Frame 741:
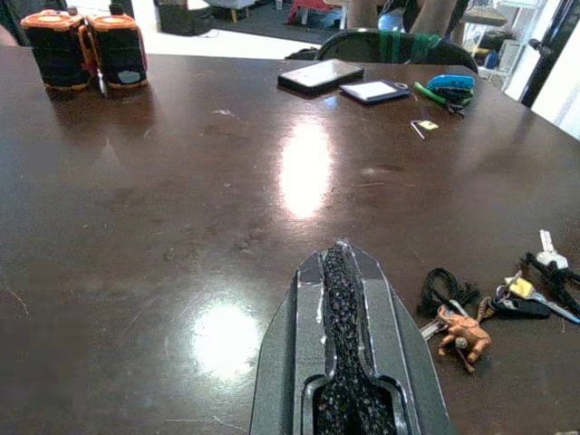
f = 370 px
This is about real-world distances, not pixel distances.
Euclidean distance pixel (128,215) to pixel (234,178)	4.2 inches
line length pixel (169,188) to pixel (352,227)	6.9 inches
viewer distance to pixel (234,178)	14.8 inches
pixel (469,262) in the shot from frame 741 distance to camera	11.7 inches
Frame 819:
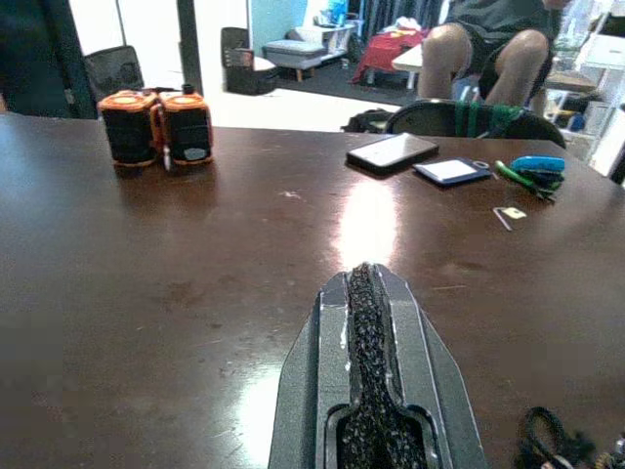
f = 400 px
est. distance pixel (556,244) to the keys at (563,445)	10.5 inches
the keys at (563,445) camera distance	9.3 inches
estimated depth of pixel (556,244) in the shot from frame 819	17.5 inches
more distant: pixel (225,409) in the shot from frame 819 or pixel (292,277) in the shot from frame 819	Pixel (292,277) in the shot from frame 819
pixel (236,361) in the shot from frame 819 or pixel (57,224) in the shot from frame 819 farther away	Pixel (57,224) in the shot from frame 819
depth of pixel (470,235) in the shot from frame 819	17.7 inches
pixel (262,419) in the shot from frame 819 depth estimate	9.7 inches
